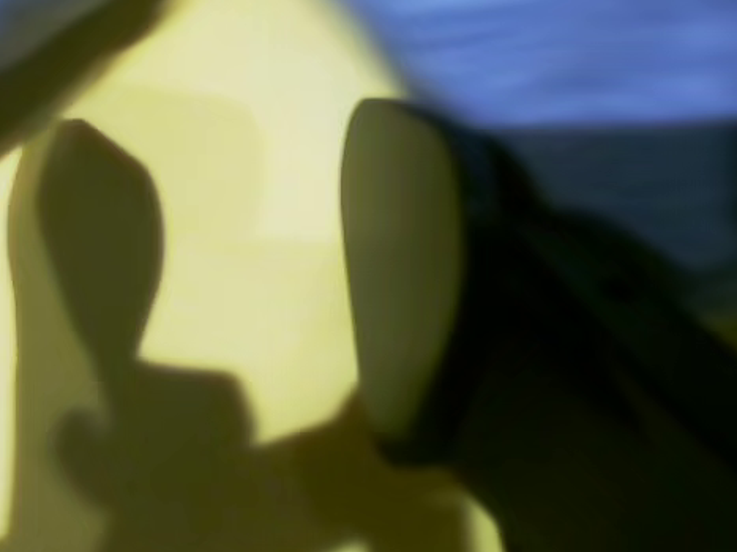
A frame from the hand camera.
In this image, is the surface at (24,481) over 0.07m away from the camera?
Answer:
Yes.
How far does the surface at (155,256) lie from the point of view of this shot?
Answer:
12.4cm.
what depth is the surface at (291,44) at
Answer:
11.5cm.
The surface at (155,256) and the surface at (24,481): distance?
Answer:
4.2cm.
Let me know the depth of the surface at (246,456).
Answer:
12.6cm.
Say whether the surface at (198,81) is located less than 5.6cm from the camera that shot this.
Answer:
No.
